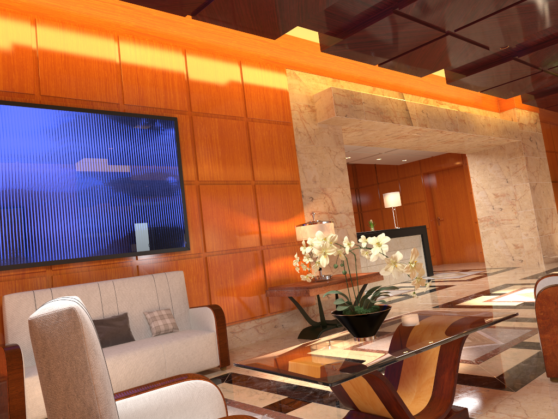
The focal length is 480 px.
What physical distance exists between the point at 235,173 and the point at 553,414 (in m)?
4.01

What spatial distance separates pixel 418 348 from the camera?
227 centimetres

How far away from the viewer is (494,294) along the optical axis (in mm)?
7007

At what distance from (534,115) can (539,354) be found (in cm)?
932

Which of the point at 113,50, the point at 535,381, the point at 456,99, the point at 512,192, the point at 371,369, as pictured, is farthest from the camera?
the point at 512,192

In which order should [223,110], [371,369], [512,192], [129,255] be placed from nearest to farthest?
[371,369], [129,255], [223,110], [512,192]

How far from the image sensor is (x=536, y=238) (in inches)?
414

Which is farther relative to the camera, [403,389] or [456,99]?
[456,99]

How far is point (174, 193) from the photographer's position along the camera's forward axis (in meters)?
5.12

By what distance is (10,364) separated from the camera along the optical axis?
3.29 meters

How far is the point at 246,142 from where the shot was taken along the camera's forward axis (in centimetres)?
595

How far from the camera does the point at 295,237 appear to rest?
20.4 feet

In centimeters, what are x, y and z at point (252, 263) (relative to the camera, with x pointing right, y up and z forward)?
(-31, -87, 570)

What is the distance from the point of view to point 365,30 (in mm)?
5322

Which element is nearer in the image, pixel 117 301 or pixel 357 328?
pixel 357 328

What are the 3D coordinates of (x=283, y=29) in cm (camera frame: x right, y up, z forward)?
(5, 168, 505)

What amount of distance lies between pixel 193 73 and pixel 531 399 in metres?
4.52

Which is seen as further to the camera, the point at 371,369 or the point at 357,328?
the point at 357,328

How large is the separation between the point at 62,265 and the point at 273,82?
3.51 metres

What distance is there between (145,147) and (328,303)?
320 cm

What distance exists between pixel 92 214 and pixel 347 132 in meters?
4.45

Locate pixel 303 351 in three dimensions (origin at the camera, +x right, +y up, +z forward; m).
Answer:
(0.13, -0.84, 2.52)

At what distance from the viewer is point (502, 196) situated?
11.1 metres
